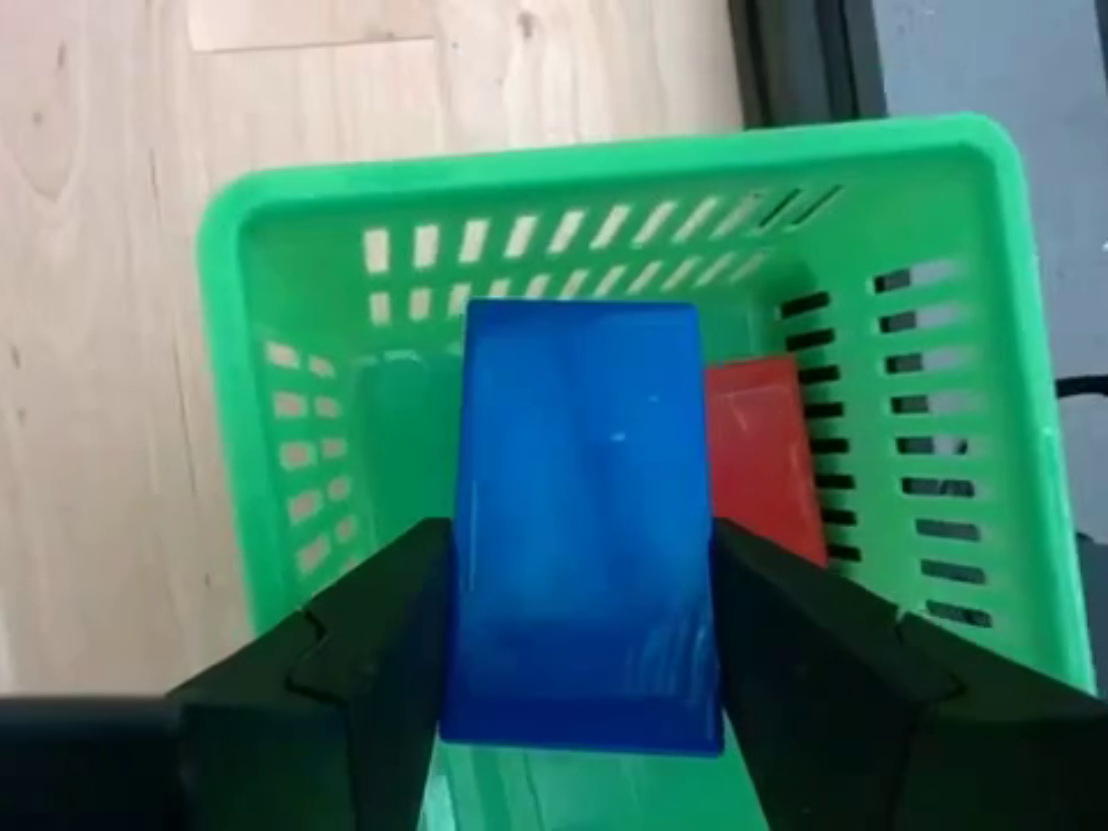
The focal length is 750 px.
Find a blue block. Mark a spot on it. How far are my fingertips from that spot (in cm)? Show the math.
Where the fingertips would meet: pixel (574, 546), depth ≈ 10.9 cm
Blue block: pixel (582, 520), depth ≈ 9.7 cm
Forward = object depth − fingertip depth = 9.7 − 10.9 = -1.2 cm
Right of the fingertips ≈ 0.0 cm
Down from the fingertips ≈ -0.5 cm
Straight-line distance = √(forward² + right² + down²) = √((-1.2)² + 0.0² + (-0.5)²) = 1.3 cm
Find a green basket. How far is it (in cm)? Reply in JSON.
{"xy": [278, 462], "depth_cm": 9.8}
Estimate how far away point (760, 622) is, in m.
0.083
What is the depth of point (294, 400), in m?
0.110
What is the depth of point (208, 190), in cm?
14.5
